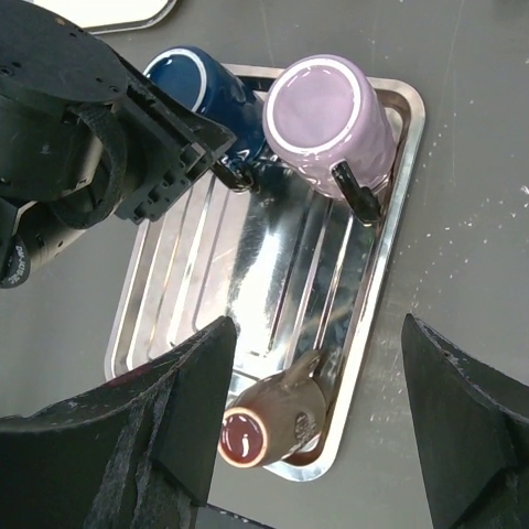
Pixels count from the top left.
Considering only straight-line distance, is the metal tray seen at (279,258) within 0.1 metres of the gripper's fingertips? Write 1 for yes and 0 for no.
0
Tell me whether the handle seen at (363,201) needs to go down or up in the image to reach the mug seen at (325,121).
up
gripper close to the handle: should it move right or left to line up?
right
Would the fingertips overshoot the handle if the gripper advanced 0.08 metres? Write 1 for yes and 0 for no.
0
